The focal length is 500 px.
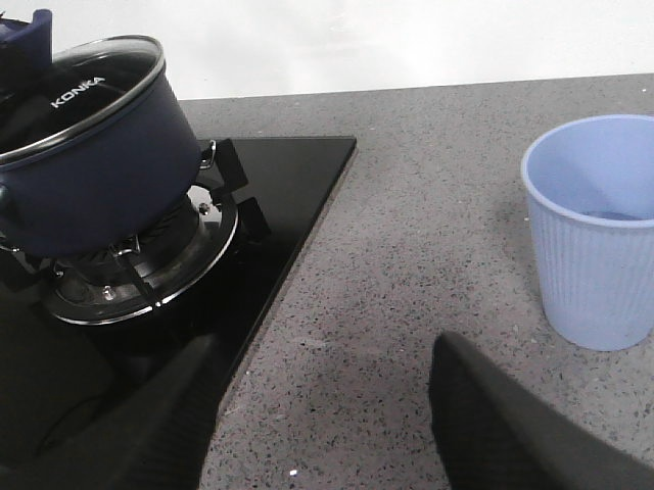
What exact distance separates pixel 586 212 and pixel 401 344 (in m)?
0.129

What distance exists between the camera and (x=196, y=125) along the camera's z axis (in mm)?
599

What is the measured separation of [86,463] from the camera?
0.066 m

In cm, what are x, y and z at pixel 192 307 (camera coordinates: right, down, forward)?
(-9.7, 5.5, 37.1)

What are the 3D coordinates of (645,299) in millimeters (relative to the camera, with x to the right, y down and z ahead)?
(149, 31, 236)

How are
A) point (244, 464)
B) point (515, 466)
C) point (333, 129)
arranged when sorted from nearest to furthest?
point (515, 466) → point (244, 464) → point (333, 129)

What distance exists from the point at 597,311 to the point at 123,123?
29.0 cm

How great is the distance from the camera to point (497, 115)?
47.0 cm

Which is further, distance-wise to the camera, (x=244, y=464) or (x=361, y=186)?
(x=361, y=186)

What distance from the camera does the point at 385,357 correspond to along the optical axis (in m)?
0.309

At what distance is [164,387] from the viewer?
0.285 ft

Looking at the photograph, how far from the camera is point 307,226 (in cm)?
40.9

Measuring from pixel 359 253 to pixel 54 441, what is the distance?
0.233m

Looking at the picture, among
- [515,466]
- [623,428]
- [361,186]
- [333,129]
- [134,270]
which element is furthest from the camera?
[333,129]

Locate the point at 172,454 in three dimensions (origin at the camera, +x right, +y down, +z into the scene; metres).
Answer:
(-0.020, 0.030, 0.068)

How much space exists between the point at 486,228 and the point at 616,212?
0.360 feet

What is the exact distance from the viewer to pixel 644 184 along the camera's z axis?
0.251 m

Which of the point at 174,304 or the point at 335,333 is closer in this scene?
the point at 335,333

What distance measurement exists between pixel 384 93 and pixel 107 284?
13.49 inches

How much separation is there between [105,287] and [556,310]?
1.025 feet

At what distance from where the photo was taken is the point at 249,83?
607mm

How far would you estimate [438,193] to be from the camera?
1.352ft

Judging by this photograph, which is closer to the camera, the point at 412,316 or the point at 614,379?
the point at 614,379
